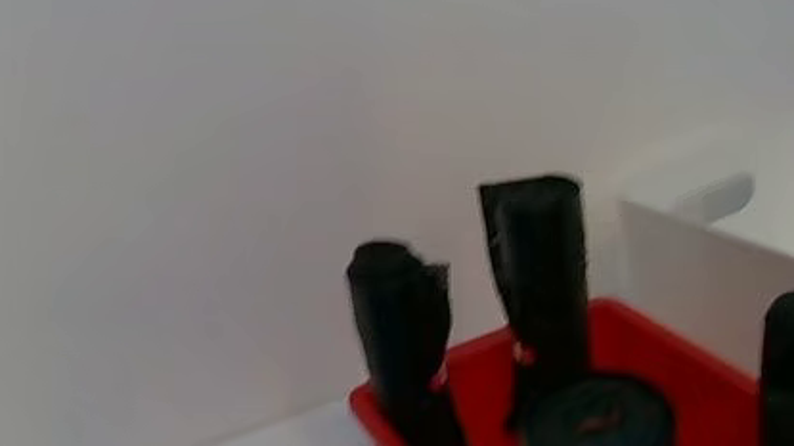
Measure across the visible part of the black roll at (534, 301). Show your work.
Actual size ~ 4.2 cm
Opposite edges: (504, 305), (586, 295)
Size in pixels = sqrt((586 - 504)**2 + (305 - 295)**2) = 83 px
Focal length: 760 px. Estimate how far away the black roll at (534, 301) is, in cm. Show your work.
Depth = focal length * actual size / size in pixels = 760 * 4.2 / 83 = 38.5 cm
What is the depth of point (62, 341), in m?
0.47
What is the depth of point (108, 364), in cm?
48.7
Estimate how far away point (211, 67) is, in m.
0.44
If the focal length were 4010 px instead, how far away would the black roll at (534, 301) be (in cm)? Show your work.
Depth = focal length * actual size / size in pixels = 4010 * 4.2 / 83 = 202.9 cm
